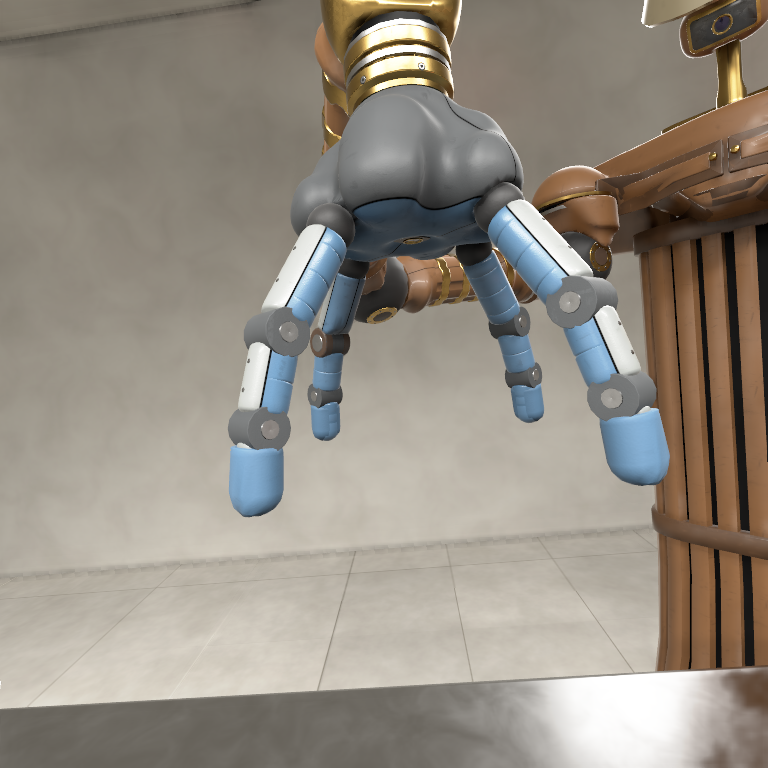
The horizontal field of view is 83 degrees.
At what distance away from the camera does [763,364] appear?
2.455 ft

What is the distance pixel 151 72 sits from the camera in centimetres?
278.1

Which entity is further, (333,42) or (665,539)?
(665,539)

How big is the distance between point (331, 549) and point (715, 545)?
2.46m

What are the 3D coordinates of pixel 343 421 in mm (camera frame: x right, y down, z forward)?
(-266, 246, 2860)

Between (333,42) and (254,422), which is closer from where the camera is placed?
(254,422)

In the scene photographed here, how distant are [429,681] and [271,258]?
7.993 feet

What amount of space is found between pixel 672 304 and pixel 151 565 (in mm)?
3359

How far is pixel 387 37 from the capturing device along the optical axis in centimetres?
21.5

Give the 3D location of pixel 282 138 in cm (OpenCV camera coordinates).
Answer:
(-64.3, -155.5, 276.3)

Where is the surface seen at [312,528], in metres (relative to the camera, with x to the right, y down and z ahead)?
(-0.479, 0.967, 2.919)

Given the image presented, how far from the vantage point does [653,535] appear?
8.838 ft

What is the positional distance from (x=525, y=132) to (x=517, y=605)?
2.69 metres

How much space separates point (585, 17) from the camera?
2618mm

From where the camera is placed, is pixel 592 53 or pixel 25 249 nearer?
pixel 592 53

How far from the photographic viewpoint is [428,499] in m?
2.86

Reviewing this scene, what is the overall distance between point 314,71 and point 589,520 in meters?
3.34

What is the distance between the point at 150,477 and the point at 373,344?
1.76m

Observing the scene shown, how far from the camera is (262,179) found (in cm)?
278.7

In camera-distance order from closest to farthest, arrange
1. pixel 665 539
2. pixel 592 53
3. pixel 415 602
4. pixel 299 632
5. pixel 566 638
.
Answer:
pixel 665 539 < pixel 566 638 < pixel 299 632 < pixel 415 602 < pixel 592 53

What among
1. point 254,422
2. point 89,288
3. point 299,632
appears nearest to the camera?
point 254,422

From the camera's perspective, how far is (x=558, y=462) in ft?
9.19

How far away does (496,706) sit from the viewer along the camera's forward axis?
48.8 centimetres
